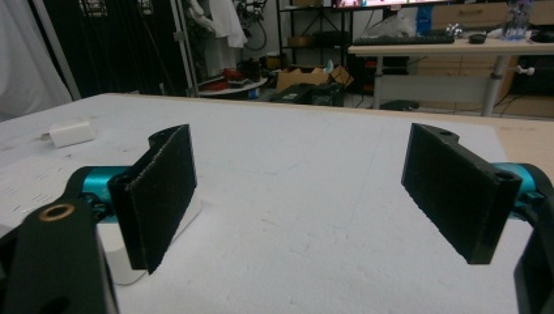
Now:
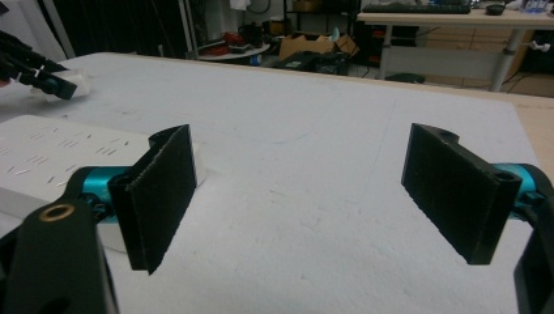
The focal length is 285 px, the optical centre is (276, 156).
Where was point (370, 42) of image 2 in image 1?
[363, 72]
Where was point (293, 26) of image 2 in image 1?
[289, 61]
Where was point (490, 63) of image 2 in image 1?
[480, 87]
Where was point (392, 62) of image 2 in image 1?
[385, 90]
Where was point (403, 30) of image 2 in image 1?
[393, 60]
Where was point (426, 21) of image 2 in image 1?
[414, 51]
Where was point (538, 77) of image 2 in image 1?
[529, 99]
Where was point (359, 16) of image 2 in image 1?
[350, 49]
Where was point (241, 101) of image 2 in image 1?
[235, 135]
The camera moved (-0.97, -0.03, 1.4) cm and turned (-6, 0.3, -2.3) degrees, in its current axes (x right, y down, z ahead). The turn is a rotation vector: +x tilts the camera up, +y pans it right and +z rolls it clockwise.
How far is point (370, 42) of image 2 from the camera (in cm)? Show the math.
Same point in image 1: (363, 72)
Lens distortion: small
With the camera's turn undone = (363, 72) rotated by (6, -0.3, 2.3) degrees = (369, 42)
Disparity in x = 369 − 370 = -1 px, too small to triangulate
Estimated depth ≈ 271.7 cm
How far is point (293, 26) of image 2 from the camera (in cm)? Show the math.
Same point in image 1: (289, 61)
Lens distortion: small
With the camera's turn undone = (289, 61) rotated by (6, -0.3, 2.3) degrees = (293, 27)
Disparity in y = 27 − 26 = 1 px, too small to triangulate
Estimated depth ≈ 338.7 cm
